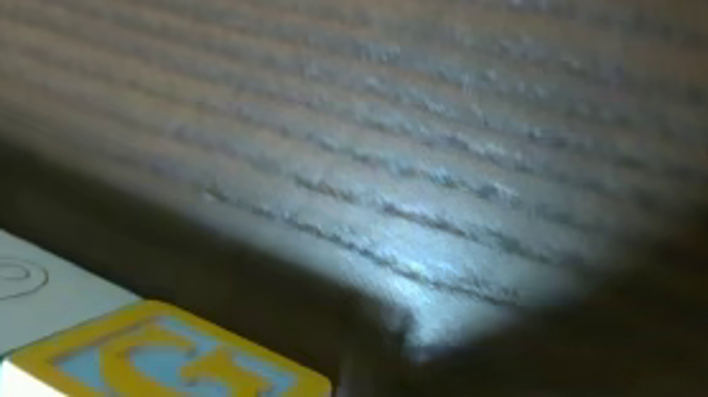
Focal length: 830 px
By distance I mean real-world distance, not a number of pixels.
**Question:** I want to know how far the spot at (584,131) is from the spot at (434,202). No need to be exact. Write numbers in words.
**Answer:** two centimetres

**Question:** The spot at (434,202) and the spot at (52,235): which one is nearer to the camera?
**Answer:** the spot at (434,202)

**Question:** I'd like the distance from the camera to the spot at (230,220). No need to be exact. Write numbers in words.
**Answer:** eleven centimetres

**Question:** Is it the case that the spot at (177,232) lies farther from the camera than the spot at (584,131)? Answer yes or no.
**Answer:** yes

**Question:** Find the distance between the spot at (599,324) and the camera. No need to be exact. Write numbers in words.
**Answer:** nine centimetres

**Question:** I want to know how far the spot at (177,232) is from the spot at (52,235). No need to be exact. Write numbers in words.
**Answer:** two centimetres

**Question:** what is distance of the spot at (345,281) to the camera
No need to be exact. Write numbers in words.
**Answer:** ten centimetres

